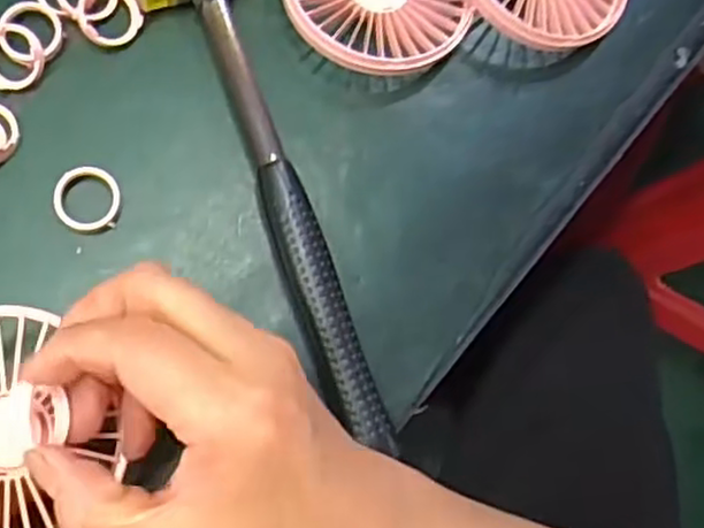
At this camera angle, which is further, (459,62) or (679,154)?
(679,154)

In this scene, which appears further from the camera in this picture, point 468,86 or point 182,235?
point 468,86

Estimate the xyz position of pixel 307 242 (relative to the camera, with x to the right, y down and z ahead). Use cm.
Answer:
(-1.9, -0.9, 34.6)

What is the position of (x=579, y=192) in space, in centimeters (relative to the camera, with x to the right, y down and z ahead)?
(10.4, -3.3, 39.3)

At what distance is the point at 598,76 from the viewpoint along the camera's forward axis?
40.5cm

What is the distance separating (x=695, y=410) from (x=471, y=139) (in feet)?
3.704

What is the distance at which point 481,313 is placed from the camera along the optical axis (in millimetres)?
372

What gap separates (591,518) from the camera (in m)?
0.606

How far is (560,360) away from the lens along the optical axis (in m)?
0.623

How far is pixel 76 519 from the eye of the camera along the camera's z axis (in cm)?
23.5

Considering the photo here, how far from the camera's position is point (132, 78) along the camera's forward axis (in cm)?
36.3

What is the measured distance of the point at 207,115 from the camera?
1.216ft

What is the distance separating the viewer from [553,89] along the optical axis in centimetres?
40.1

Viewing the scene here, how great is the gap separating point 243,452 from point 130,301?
0.059m

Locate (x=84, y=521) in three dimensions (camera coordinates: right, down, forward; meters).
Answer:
(-0.078, 0.076, 0.235)

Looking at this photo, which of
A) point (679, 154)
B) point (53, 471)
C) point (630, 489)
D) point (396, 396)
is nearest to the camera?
point (53, 471)

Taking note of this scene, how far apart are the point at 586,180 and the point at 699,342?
0.799 metres

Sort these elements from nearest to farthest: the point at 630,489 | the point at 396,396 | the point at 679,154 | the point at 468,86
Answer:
1. the point at 396,396
2. the point at 468,86
3. the point at 630,489
4. the point at 679,154

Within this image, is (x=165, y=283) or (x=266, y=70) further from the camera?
(x=266, y=70)

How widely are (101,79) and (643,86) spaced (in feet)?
0.840

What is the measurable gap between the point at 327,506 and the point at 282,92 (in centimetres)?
20.0

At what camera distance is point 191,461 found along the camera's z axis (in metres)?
0.233

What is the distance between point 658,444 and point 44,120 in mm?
481
